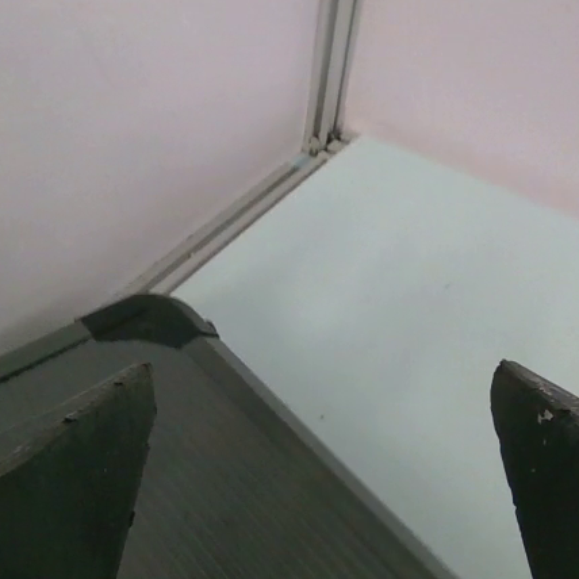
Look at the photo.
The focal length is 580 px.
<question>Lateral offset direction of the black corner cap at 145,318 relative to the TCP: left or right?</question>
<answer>left</answer>
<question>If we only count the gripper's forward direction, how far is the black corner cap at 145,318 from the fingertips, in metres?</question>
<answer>0.089</answer>
